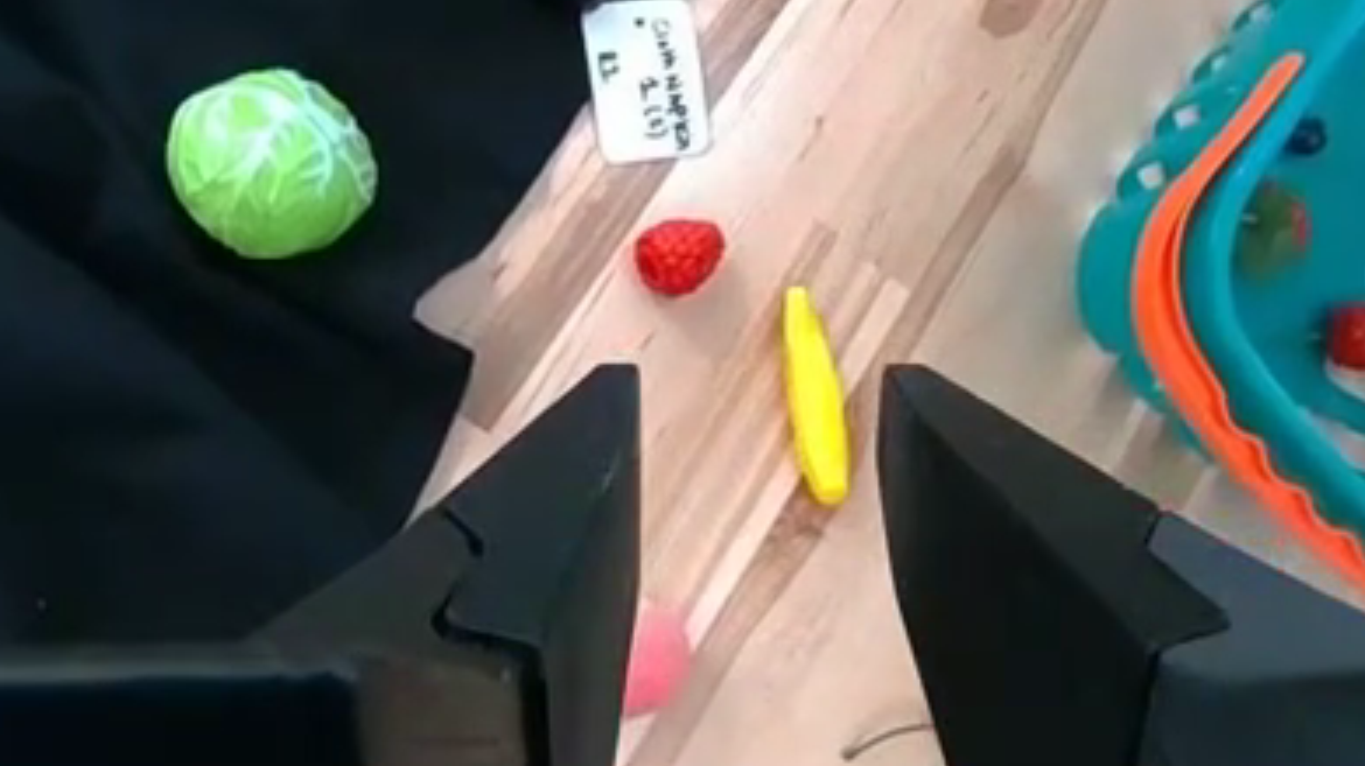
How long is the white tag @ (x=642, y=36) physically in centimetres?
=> 5.0cm
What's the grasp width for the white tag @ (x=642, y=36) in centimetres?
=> 3.5cm
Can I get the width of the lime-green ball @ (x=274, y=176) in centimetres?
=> 4.8cm
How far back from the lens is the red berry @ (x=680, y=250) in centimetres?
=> 33.7cm
